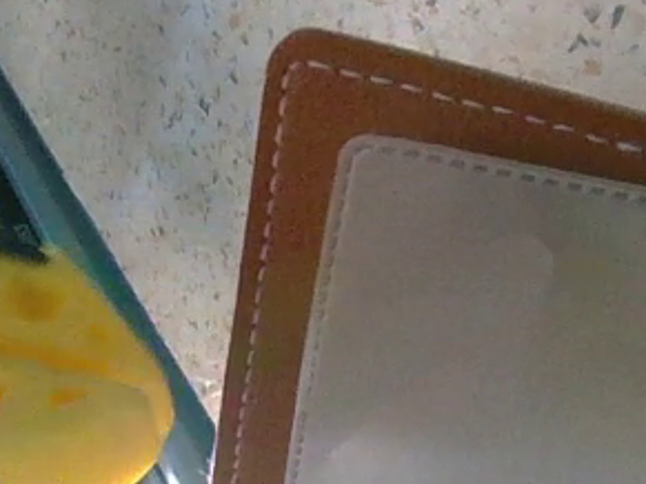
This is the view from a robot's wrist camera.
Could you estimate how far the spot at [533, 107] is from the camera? Relative to the camera, the spot at [533, 107] sits at a depth of 80 mm.
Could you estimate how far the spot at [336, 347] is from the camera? Relative to the camera, the spot at [336, 347] sits at a depth of 97 mm.
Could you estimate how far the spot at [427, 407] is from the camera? Relative to the camera, the spot at [427, 407] sits at a depth of 97 mm.
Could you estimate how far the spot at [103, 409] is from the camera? Relative to the camera, the spot at [103, 409] sits at a depth of 142 mm.
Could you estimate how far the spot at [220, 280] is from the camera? Relative to the camera, the spot at [220, 280] sits at a depth of 226 mm.
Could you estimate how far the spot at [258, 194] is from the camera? Relative to the camera, the spot at [258, 194] sits at a depth of 92 mm.
